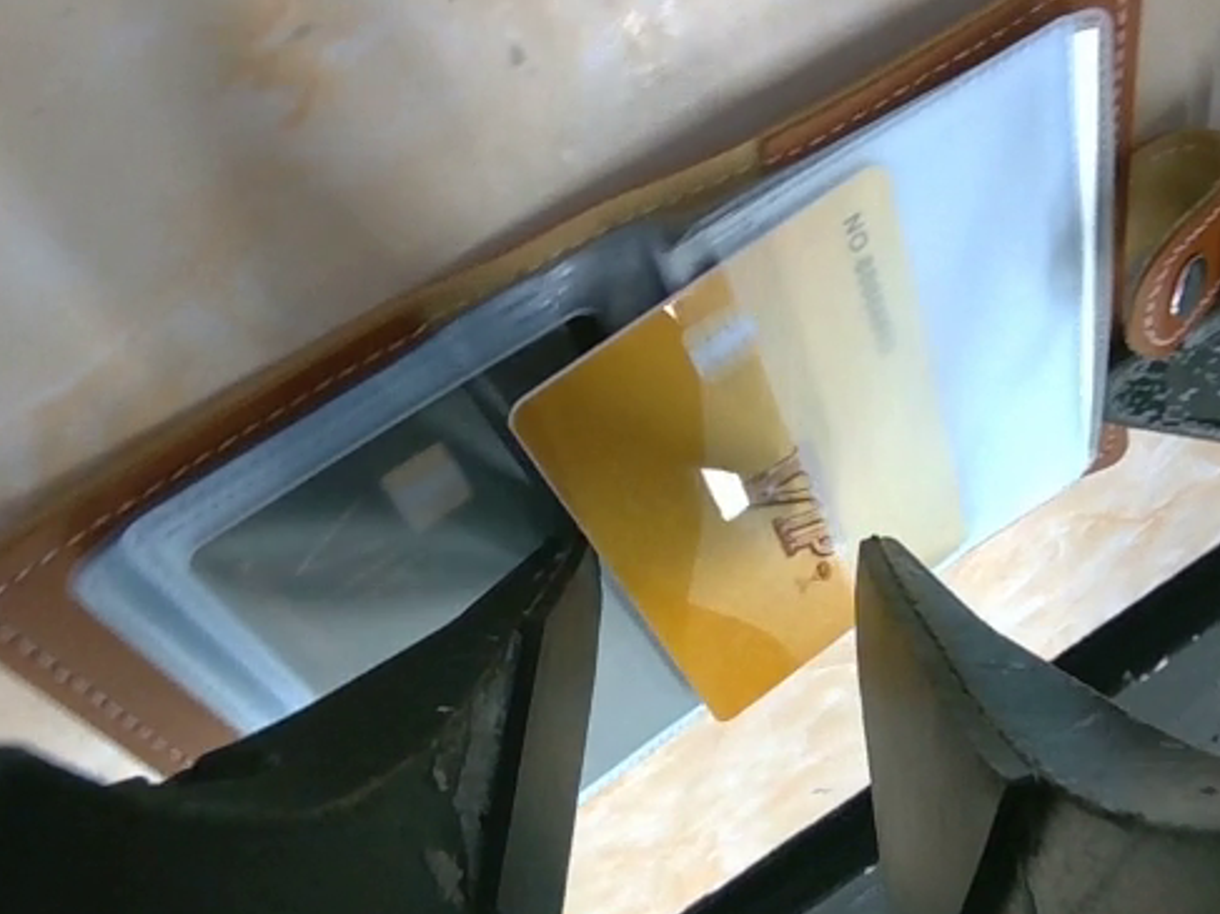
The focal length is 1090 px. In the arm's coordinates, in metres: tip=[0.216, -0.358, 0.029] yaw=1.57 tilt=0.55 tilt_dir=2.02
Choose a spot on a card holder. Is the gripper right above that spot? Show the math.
Card holder: at (31, 589)
Where the gripper would land: (700, 545)
Gap right in the picture ~ -0.078 m
Gap up in the picture ~ 0.020 m (as if seen from straight overhead; perspective puts the point's pixel below the landing spot)
Picture right, in the arm's axes = (cos(yaw), sin(yaw)) = (cos(1.57), sin(1.57)) = (0.001, 1.000)
Picture up, in the arm's axes = (-sin(yaw), cos(yaw)) = (-1.000, 0.001)
Move = gap right * picture right + gap up * picture up = -0.078 * (0.001, 1.000) + 0.020 * (-1.000, 0.001) = (-0.020, -0.078) m
Target = tip + move = (0.216, -0.358) + (-0.020, -0.078) = (0.196, -0.436) m
Distance to move = sqrt((-0.020)**2 + (-0.078)**2) = 0.081 m
Lined up (within 0.02 m)? 0.081 >= 0.02, so no
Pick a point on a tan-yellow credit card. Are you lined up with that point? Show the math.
Tan-yellow credit card: at (732, 439)
Where the gripper would land: (700, 545)
Gap right in the picture ~ 0.005 m
Gap up in the picture ~ 0.016 m
Picture right, in the arm's axes = (cos(yaw), sin(yaw)) = (cos(1.57), sin(1.57)) = (0.001, 1.000)
Picture up, in the arm's axes = (-sin(yaw), cos(yaw)) = (-1.000, 0.001)
Move = gap right * picture right + gap up * picture up = 0.005 * (0.001, 1.000) + 0.016 * (-1.000, 0.001) = (-0.016, 0.005) m
Target = tip + move = (0.216, -0.358) + (-0.016, 0.005) = (0.200, -0.353) m
Distance to move = sqrt((-0.016)**2 + 0.005**2) = 0.017 m
Lined up (within 0.02 m)? 0.017 < 0.02, so yes
